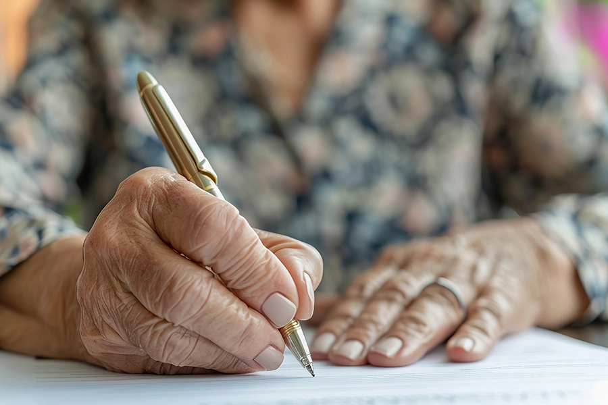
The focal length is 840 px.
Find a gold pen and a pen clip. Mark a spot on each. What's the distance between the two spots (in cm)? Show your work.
Gold pen: at (199, 177), depth ~ 31.3 cm
Pen clip: at (184, 133), depth ~ 31.6 cm
Difference across the image ~ 1.8 cm
Depth difference = 31.6 - 31.3 = 0.3 cm
Straight-line distance = sqrt(difference across the image**2 + depth difference**2) = sqrt(1.8**2 + 0.3**2) = 1.8 cm
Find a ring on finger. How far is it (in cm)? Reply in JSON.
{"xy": [454, 292], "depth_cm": 37.7}
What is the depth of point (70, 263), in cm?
35.8
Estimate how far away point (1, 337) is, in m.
0.36
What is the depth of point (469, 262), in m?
0.42
